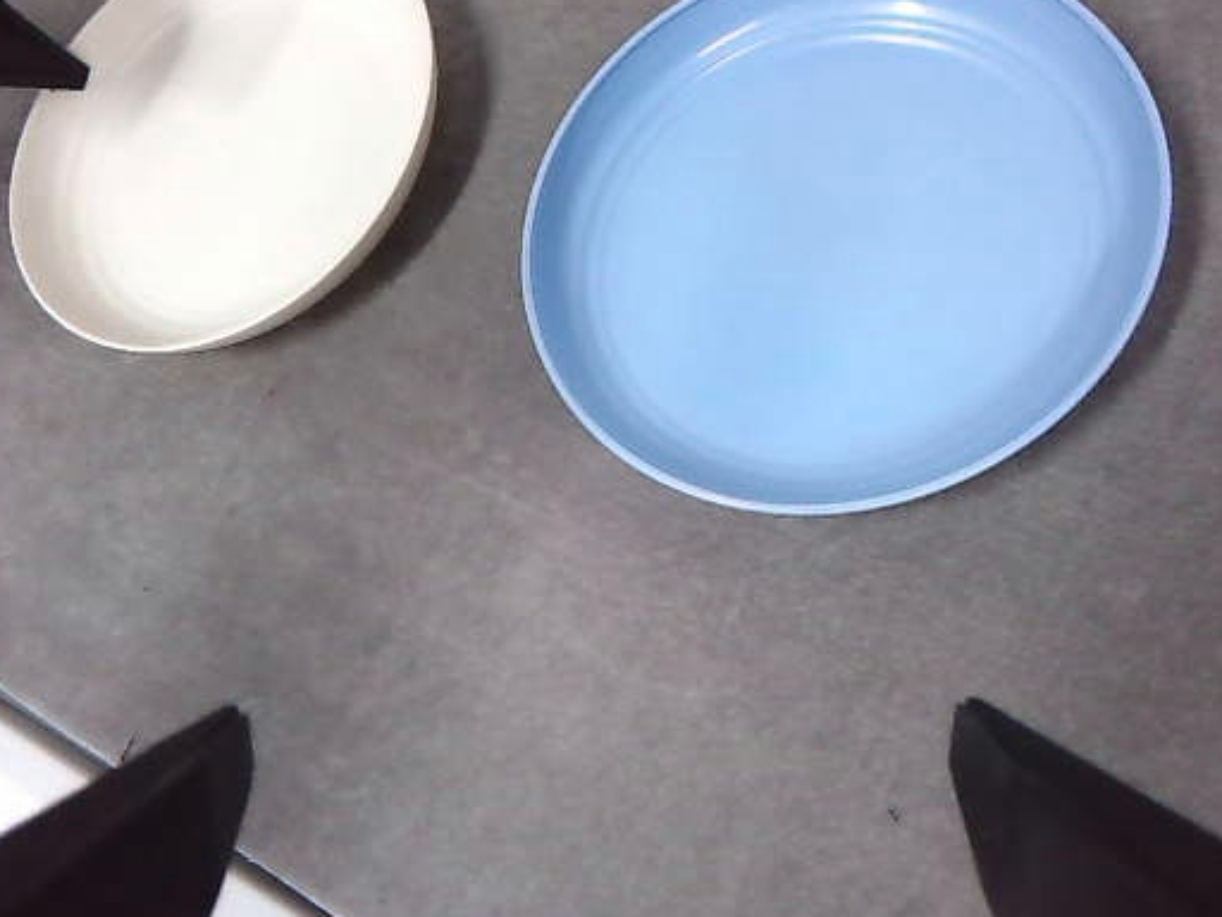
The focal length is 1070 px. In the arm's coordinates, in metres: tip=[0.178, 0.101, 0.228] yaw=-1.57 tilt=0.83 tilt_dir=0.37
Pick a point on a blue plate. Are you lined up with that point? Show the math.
Blue plate: at (846, 230)
Where the gripper would land if lowered vertically: (863, 848)
Error right in the image ≈ 0.012 m
Error up in the image ≈ 0.195 m
Image right, in the arm's axes = (cos(yaw), sin(yaw)) = (cos(-1.57), sin(-1.57)) = (0.001, -1.000)
Image up, in the arm's axes = (-sin(yaw), cos(yaw)) = (1.000, 0.001)
Move = error right × image right + error up × image up = 0.012 × (0.001, -1.000) + 0.195 × (1.000, 0.001) = (0.195, -0.012) m
Target = tip + move = (0.178, 0.101) + (0.195, -0.012) = (0.373, 0.089) m
Distance to move = √(0.195² + (-0.012)²) = 0.195 m
Lined up (within 0.02 m)? 0.195 ≥ 0.02, so no
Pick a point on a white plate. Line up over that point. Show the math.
White plate: at (235, 158)
Where the gripper would land if lowered vertically: (863, 848)
Error right in the image ≈ -0.236 m
Error up in the image ≈ 0.277 m
Image right, in the arm's axes = (cos(yaw), sin(yaw)) = (cos(-1.57), sin(-1.57)) = (0.001, -1.000)
Image up, in the arm's axes = (-sin(yaw), cos(yaw)) = (1.000, 0.001)
Move = error right × image right + error up × image up = -0.236 × (0.001, -1.000) + 0.277 × (1.000, 0.001) = (0.277, 0.236) m
Target = tip + move = (0.178, 0.101) + (0.277, 0.236) = (0.455, 0.337) m
Distance to move = √(0.277² + 0.236²) = 0.364 m
Lined up to begin with (within 0.02 m)? 0.364 ≥ 0.02, so no
